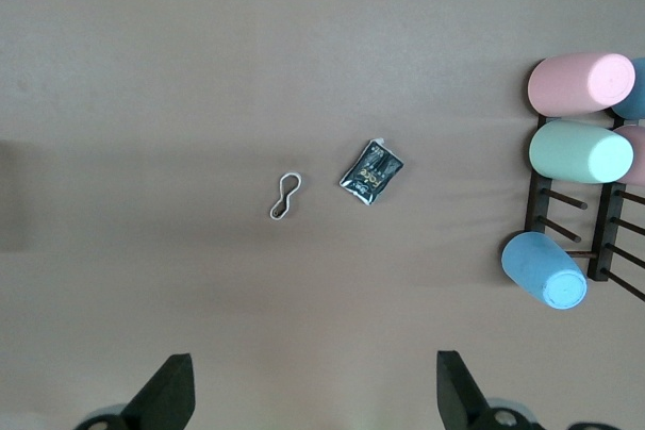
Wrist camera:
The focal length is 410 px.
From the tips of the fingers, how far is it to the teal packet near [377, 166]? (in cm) About 40.6 cm from the teal packet near [377, 166].
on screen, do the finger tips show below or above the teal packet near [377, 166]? The finger tips appear below the teal packet near [377, 166] in the frame.
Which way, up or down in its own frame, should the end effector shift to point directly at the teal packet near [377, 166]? Go up.
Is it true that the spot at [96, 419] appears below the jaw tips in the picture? Yes.
